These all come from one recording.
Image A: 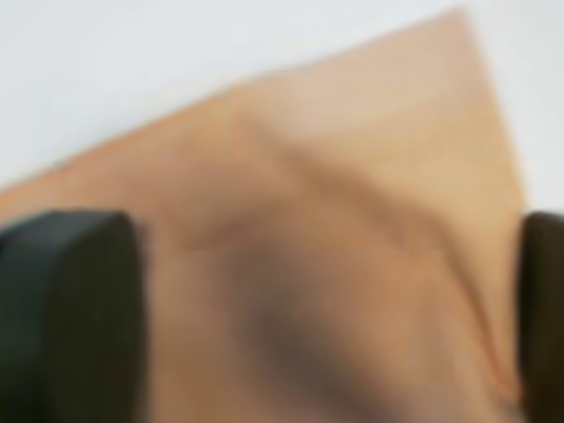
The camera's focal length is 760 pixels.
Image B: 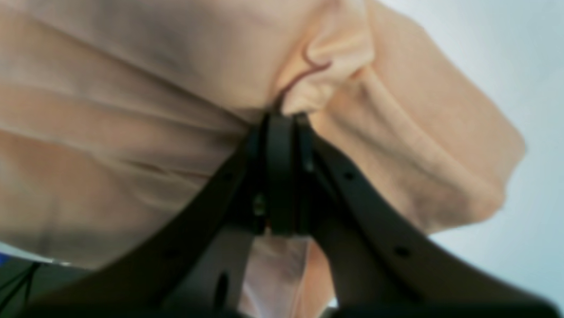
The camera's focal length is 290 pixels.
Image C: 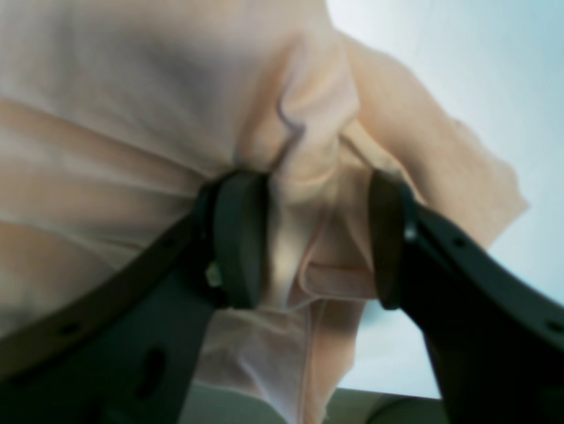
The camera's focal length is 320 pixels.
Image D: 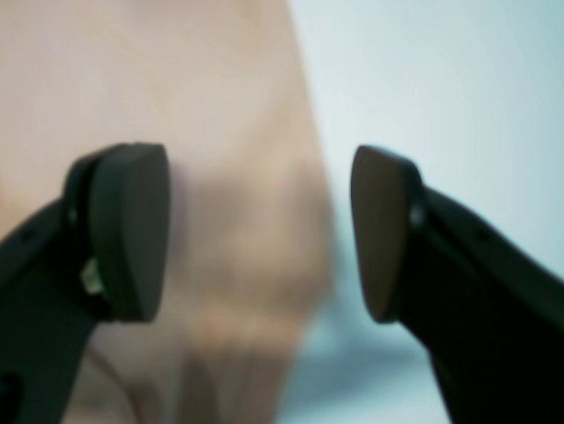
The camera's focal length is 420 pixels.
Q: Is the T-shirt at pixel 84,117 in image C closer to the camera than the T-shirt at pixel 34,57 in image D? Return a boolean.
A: true
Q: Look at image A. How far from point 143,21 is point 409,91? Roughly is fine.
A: ~2 inches
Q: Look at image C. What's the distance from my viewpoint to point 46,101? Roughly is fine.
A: ~4 inches
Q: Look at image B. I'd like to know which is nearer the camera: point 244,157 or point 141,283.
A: point 141,283
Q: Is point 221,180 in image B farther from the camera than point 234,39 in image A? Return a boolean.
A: false
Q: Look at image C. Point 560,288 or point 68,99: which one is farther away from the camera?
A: point 560,288
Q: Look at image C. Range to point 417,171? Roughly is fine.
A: ~4 inches
